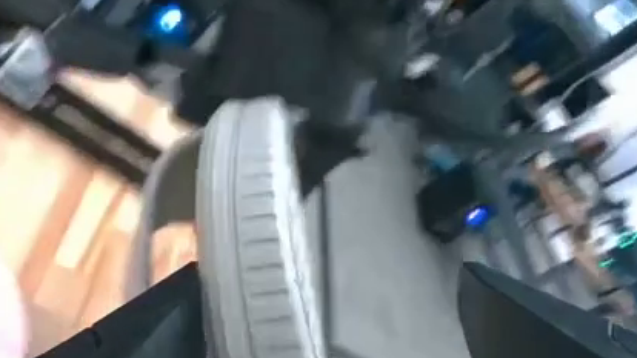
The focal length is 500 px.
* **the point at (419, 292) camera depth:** 119.9 inches
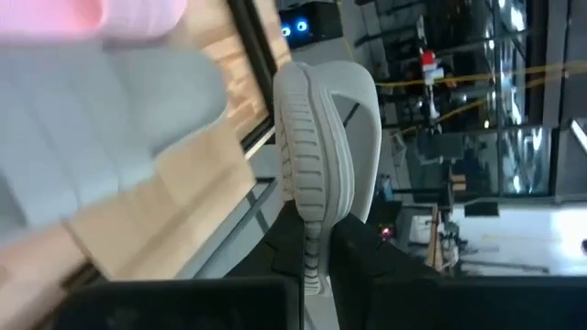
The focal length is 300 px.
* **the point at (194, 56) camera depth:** 11.4 inches
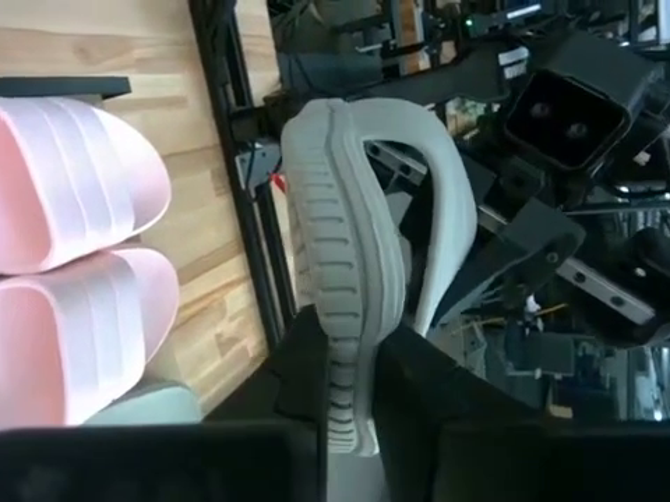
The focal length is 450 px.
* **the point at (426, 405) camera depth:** 2.5 inches
